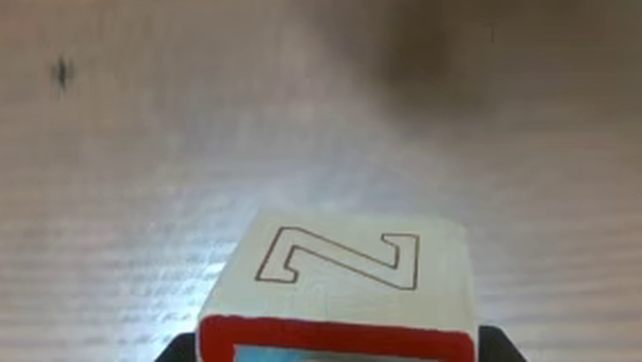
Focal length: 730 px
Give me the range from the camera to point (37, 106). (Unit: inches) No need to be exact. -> 7 inches
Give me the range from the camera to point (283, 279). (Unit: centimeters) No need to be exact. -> 9 centimeters
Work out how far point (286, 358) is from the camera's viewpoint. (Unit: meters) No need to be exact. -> 0.08 meters
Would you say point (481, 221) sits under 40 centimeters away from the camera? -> yes
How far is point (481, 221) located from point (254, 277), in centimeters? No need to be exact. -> 9 centimeters
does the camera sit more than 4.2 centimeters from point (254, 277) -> yes
